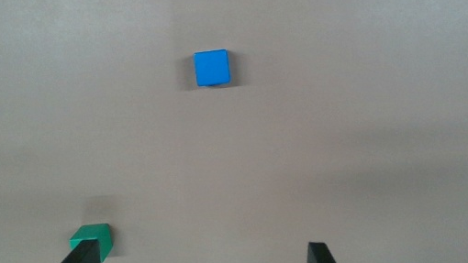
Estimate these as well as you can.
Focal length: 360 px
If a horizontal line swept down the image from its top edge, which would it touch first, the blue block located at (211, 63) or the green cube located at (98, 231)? The blue block.
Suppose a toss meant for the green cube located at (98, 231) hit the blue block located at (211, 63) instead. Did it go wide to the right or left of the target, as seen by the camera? Right.
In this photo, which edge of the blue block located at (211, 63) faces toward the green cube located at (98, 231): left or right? Left.
